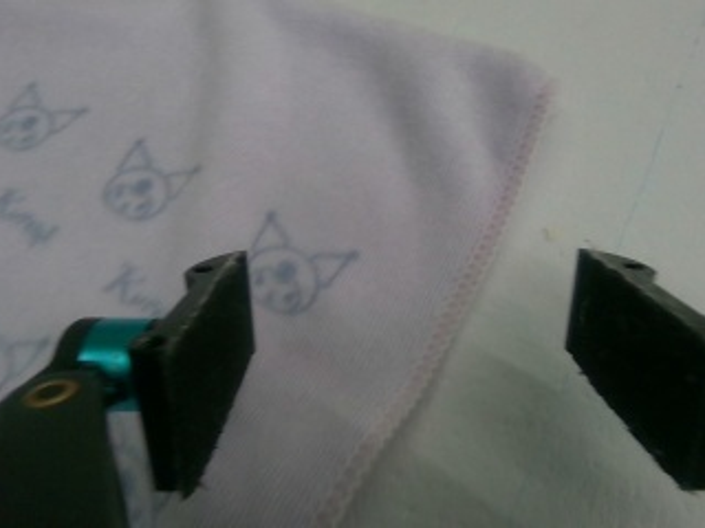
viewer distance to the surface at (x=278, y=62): 16.2 cm.
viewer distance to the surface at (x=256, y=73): 16.0 cm.
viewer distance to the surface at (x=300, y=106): 15.1 cm.
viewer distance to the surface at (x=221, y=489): 10.3 cm.
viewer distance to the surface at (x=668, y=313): 6.9 cm.
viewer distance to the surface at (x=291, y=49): 16.4 cm.
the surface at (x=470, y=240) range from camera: 12.5 cm.
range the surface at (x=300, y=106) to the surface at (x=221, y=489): 11.0 cm.
